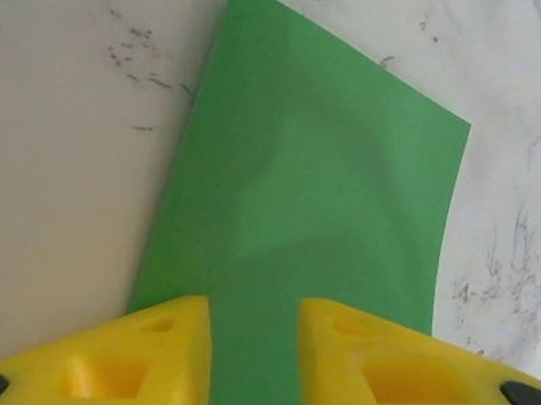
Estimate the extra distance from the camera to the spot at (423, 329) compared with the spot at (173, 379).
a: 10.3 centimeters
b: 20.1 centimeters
a
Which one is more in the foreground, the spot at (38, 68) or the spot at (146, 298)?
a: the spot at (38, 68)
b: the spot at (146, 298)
a
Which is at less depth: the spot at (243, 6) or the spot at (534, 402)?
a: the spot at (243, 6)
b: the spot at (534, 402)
b
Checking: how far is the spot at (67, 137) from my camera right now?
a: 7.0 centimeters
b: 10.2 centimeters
a
